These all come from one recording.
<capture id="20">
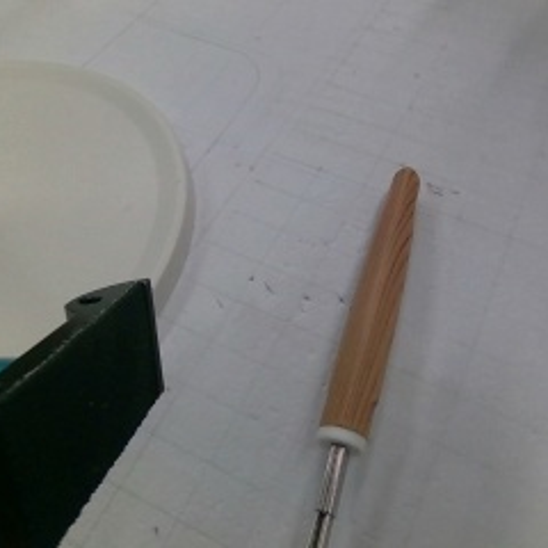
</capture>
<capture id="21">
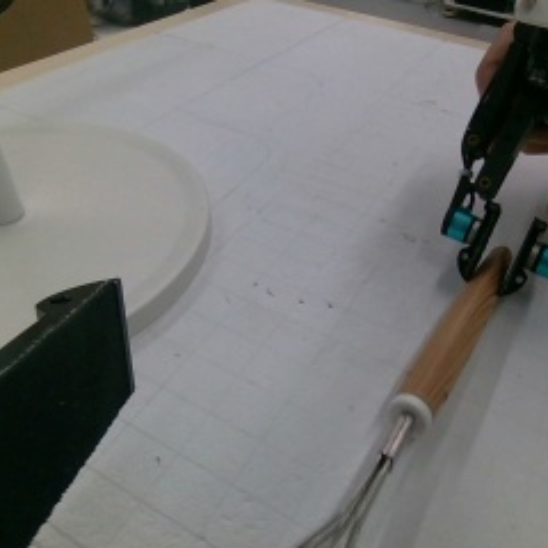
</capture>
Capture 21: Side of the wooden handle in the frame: right.
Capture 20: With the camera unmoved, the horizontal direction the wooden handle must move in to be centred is left.
